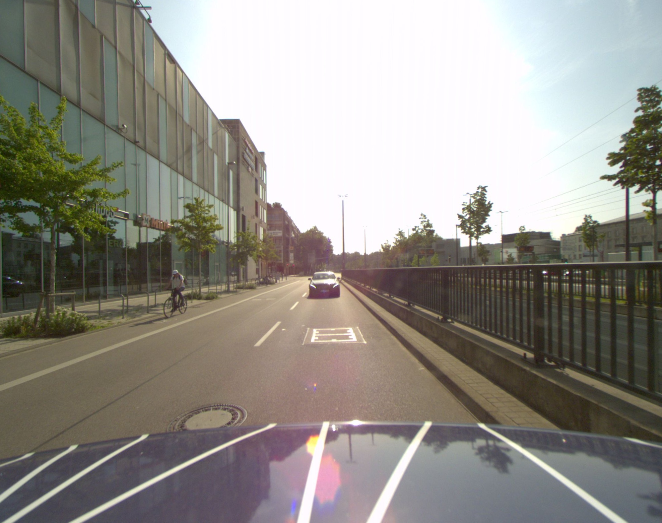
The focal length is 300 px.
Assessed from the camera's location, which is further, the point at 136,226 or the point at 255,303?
the point at 136,226

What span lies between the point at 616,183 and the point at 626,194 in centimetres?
252

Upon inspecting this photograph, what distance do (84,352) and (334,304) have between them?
9579 mm

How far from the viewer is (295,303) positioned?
1522 centimetres

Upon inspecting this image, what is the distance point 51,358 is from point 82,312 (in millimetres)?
7547

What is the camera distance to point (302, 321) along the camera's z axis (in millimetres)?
9972

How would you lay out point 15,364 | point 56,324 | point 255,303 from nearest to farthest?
1. point 15,364
2. point 56,324
3. point 255,303

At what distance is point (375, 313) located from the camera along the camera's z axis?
9828 mm

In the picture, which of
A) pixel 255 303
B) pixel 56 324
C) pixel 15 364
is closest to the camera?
pixel 15 364

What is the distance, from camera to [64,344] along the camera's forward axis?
746 cm

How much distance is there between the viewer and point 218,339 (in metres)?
7.61

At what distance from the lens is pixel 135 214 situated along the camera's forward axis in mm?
17669

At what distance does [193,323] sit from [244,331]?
2697 mm

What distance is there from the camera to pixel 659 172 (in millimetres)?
8180

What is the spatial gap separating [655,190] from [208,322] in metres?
13.8

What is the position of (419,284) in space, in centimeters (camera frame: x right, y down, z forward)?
(200, 52, 685)

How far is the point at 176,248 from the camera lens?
22418 mm

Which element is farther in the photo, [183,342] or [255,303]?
[255,303]

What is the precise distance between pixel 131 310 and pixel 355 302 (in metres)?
10.3

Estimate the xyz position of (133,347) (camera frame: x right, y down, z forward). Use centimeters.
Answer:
(-468, 205, 700)

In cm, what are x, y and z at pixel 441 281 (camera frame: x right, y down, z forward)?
(201, 38, 551)

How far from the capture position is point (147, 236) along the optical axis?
61.6 feet

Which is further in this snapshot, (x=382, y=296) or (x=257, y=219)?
(x=257, y=219)
